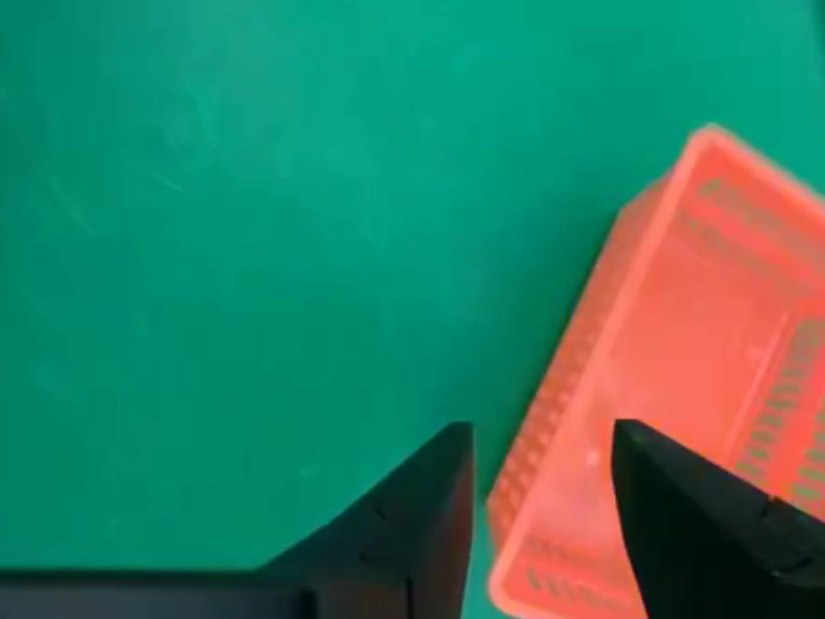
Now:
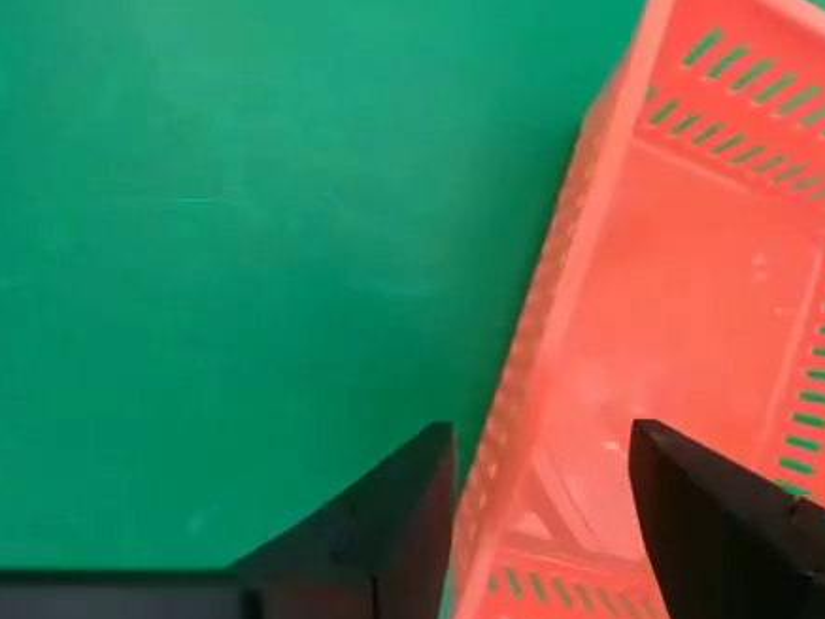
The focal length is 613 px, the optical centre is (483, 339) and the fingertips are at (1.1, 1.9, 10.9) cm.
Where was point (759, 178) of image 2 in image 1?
[747, 272]
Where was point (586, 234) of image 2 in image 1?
[621, 306]
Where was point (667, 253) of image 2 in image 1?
[674, 316]
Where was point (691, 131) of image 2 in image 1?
[704, 238]
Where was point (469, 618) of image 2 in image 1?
[505, 566]
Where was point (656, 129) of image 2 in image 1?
[680, 235]
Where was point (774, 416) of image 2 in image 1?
[738, 431]
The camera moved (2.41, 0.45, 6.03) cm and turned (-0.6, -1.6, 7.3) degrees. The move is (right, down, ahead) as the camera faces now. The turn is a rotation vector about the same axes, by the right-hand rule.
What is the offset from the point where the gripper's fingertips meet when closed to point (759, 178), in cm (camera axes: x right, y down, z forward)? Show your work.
Same point in image 1: (747, 272)
Lens distortion: small
Corrected for the turn = (747, 272) rotated by (0.6, 1.6, -7.3) degrees = (757, 230)
Shift in y = 230 − 178 = 52 px
Pixels from centre = 230 − 339 = -109 px
Depth = (focal length × move down − pixels from centre × move ahead) ÷ shift = (613 × 0.45 − (-109) × 6.03) ÷ 52 = (275.85 − (-657.27)) ÷ 52 = 933.12 ÷ 52 = 17.9 cm
Right of the camera = (x − centre x) × depth ÷ focal length = (759 − 483) × 17.9 ÷ 613 = 8.1 cm
Down from the camera = (y − centre y) × depth ÷ focal length = (178 − 339) × 17.9 ÷ 613 = -4.7 cm
Offset = (right, down, depth) − fingertips = (8.1, -4.7, 17.9) − (1.1, 1.9, 10.9) = (7.0, -6.6, 7.0) cm
Is that point where the fingertips would close? no
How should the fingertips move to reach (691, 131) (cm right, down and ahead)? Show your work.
Same point in image 1: (704, 238)
Lens distortion: small
Corrected for the turn = (704, 238) rotated by (0.6, 1.6, -7.3) degrees = (709, 202)
Shift in y = 202 − 131 = 71 px
Pixels from centre = 202 − 339 = -137 px
Depth = (focal length × move down − pixels from centre × move ahead) ÷ shift = (613 × 0.45 − (-137) × 6.03) ÷ 71 = (275.85 − (-826.11)) ÷ 71 = 1101.96 ÷ 71 = 15.5 cm
Right of the camera = (x − centre x) × depth ÷ focal length = (691 − 483) × 15.5 ÷ 613 = 5.3 cm
Down from the camera = (y − centre y) × depth ÷ focal length = (131 − 339) × 15.5 ÷ 613 = -5.3 cm
Offset = (right, down, depth) − fingertips = (5.3, -5.3, 15.5) − (1.1, 1.9, 10.9) = (4.2, -7.2, 4.6) cm
Is that point where the fingertips would close? no
